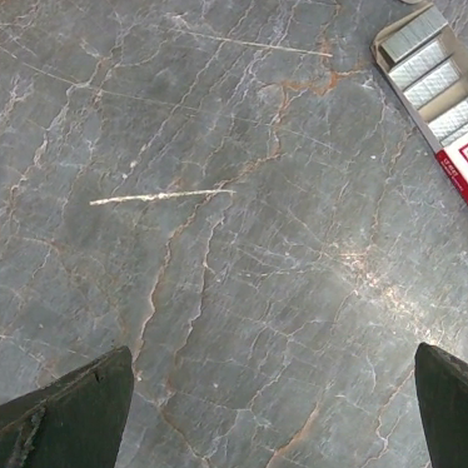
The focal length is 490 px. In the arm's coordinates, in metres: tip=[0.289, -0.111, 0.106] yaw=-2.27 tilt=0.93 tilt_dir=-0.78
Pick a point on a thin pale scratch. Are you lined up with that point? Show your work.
Thin pale scratch: pixel (205, 192)
Spot straight below the gripper: (252, 347)
Gap right in the picture ~ -0.023 m
Gap up in the picture ~ 0.077 m
Picture right, in the arm's axes = (cos(yaw), sin(yaw)) = (cos(-2.27), sin(-2.27)) = (-0.644, -0.765)
Picture up, in the arm's axes = (-sin(yaw), cos(yaw)) = (0.765, -0.644)
Move = gap right * picture right + gap up * picture up = -0.023 * (-0.644, -0.765) + 0.077 * (0.765, -0.644) = (0.074, -0.032) m
Target = tip + move = (0.289, -0.111) + (0.074, -0.032) = (0.363, -0.143) m
Distance to move = sqrt(0.074**2 + (-0.032)**2) = 0.081 m
Lined up (within 0.02 m)? 0.081 >= 0.02, so no
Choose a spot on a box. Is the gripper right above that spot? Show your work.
Box: pixel (428, 69)
Spot straight below the gripper: (252, 347)
Gap right in the picture ~ 0.094 m
Gap up in the picture ~ 0.147 m
Picture right, in the arm's axes = (cos(yaw), sin(yaw)) = (cos(-2.27), sin(-2.27)) = (-0.644, -0.765)
Picture up, in the arm's axes = (-sin(yaw), cos(yaw)) = (0.765, -0.644)
Move = gap right * picture right + gap up * picture up = 0.094 * (-0.644, -0.765) + 0.147 * (0.765, -0.644) = (0.052, -0.167) m
Target = tip + move = (0.289, -0.111) + (0.052, -0.167) = (0.341, -0.278) m
Distance to move = sqrt(0.052**2 + (-0.167)**2) = 0.175 m
Lined up (within 0.02 m)? 0.175 >= 0.02, so no
